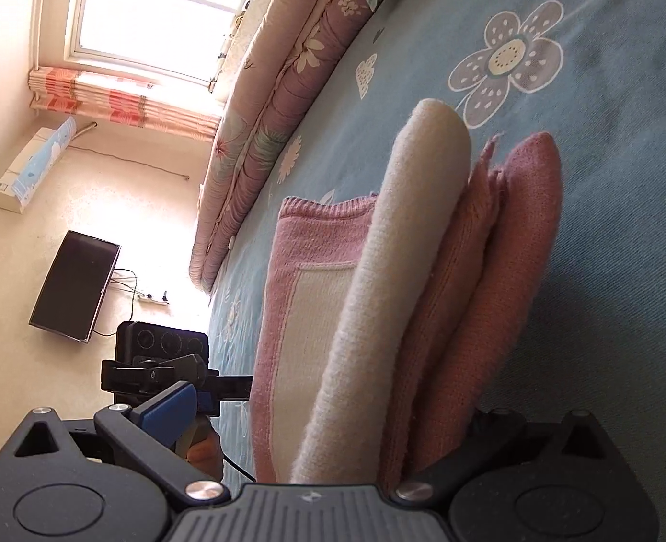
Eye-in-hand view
Tell me whether the point at [166, 159] is closer to the camera than the air conditioner at [31, 170]. (yes/no)

No

How far back from the lens is the point at [124, 356] (feet)? Digits only.

0.9

Give me the range from the camera to the dark screen at [73, 291]. (Unit: feet) Digits only.

5.9

distance camera the rolled floral quilt at [276, 95]
(Unit: feet) Digits only.

3.1

Calculate the distance from the dark screen at [73, 291] to the rolled floral quilt at [276, 95]. (Unit: feet) Digits only.

5.9

the point at [179, 95] vs the point at [50, 205], which is further away

point at [179, 95]

How far does the point at [181, 237] lie from the point of view of this shot (feet)? Digits only.

8.3

If you stretched a string from the air conditioner at [31, 170] straight to the point at [211, 194], how long would it be (feet)? Digits only.

6.1

